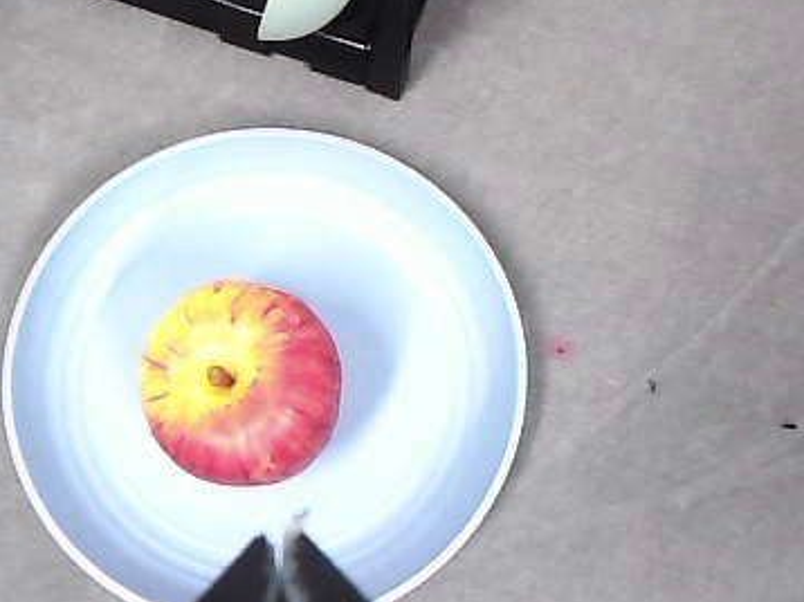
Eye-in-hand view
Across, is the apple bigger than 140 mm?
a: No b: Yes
a
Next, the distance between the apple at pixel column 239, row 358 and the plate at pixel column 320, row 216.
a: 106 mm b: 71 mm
a
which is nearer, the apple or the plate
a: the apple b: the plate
a
